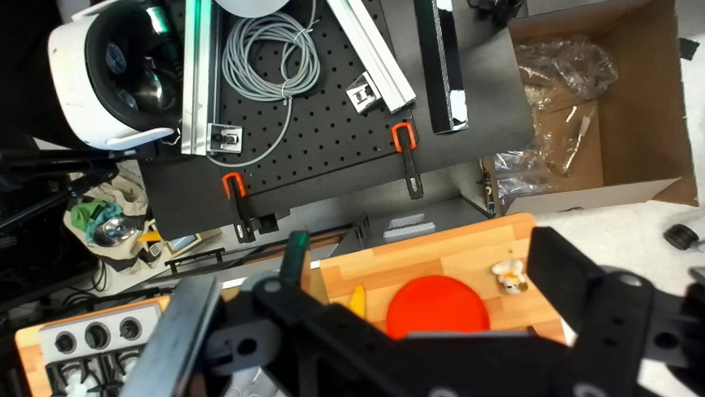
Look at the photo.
| the plate at column 438, row 305 / the point at column 168, row 194 distance (cm) | 51.0 |
| range to the plate at column 438, row 305 (cm) | 74.4 |
| the point at column 630, row 114–the point at column 284, row 231 distance (cm) | 105.3 |
| point-to-point distance the point at column 316, row 370–the point at column 290, row 163 (cm) | 52.9 |
| the point at column 136, row 330 depth (from camera) (cm) | 85.1 |
